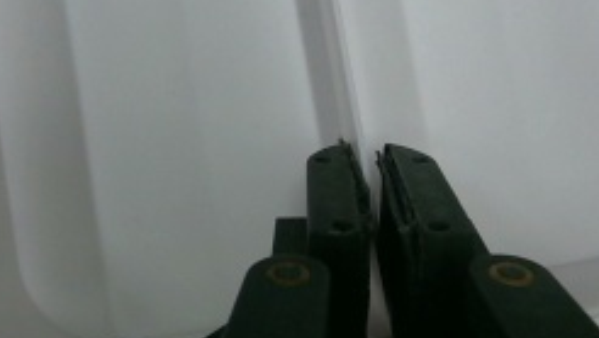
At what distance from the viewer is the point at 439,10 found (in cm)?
9.7

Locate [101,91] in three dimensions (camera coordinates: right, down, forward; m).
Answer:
(-0.037, -0.015, 0.101)

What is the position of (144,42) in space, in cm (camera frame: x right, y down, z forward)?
(-2.9, -2.4, 10.0)

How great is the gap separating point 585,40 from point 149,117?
3.26 inches

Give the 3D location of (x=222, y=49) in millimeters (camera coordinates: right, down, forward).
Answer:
(-14, -22, 100)

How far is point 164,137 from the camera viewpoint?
0.329ft

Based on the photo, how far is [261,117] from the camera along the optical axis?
0.326ft

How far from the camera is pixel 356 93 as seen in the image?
0.098 meters

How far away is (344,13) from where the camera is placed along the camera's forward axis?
0.099 m

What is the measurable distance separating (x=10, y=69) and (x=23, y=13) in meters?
0.011

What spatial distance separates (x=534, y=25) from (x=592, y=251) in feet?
0.141

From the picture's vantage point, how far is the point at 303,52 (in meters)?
0.099

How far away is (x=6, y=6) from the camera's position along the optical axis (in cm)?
10.1

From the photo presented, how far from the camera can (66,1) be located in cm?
10.1

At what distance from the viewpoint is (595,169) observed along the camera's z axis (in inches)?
3.71

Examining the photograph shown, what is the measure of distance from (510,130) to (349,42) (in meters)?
0.034

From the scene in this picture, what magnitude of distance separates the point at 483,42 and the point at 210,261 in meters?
0.065

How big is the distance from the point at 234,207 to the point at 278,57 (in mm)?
29
